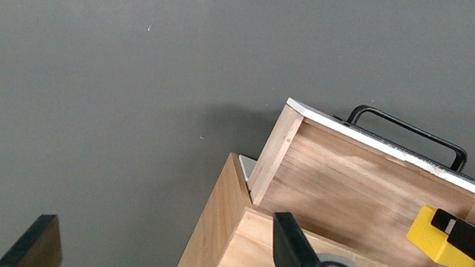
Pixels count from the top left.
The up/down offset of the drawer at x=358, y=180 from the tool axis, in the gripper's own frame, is 3.3 inches down.
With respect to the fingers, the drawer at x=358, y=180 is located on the right.
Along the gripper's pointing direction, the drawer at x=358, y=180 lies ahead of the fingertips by 13.5 inches.
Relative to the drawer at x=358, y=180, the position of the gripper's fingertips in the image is lower.
